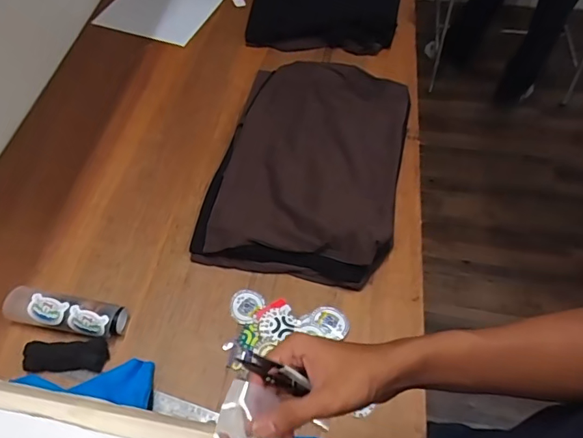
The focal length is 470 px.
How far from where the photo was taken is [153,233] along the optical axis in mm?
877

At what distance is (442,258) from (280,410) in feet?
4.852

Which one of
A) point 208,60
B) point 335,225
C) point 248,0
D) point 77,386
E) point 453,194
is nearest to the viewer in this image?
point 77,386

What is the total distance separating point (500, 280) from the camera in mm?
1717

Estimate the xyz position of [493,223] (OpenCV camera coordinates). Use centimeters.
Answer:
(78.1, 1.6, 187.5)

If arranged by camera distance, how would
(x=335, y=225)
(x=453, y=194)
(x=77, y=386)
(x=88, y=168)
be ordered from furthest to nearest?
(x=453, y=194) > (x=88, y=168) > (x=335, y=225) > (x=77, y=386)

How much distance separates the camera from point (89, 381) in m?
0.706

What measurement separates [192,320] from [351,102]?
56.8cm

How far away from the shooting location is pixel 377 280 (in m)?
0.825

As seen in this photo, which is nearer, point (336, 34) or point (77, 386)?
point (77, 386)

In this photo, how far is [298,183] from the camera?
3.005 feet

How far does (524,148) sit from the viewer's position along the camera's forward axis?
2163mm

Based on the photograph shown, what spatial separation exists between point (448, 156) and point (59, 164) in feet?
5.073

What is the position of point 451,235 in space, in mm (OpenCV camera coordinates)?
(598, 62, 1807)

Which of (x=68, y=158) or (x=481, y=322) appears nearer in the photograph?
(x=68, y=158)

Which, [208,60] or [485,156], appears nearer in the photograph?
[208,60]

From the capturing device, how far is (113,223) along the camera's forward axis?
89.0cm

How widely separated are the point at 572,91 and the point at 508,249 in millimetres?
1046

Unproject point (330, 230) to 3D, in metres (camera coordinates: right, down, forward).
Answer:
(0.067, 0.020, 0.818)

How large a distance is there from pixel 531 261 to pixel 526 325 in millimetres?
1483

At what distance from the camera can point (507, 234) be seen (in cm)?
186.1

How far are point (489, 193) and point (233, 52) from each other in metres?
1.209

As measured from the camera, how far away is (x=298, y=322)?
0.785 metres
